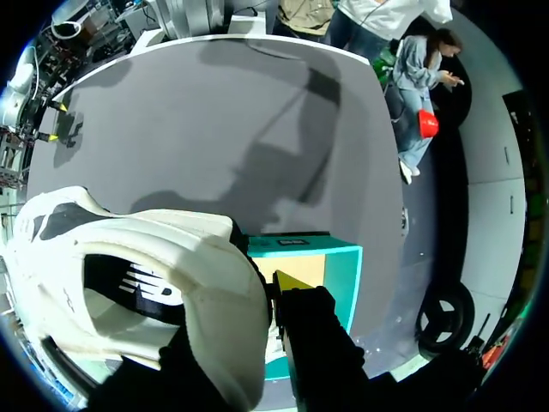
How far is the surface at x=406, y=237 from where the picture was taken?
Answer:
139.5 cm
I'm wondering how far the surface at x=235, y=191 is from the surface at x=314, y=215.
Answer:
18.7 cm
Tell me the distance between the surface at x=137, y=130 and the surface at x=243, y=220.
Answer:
37.1 cm
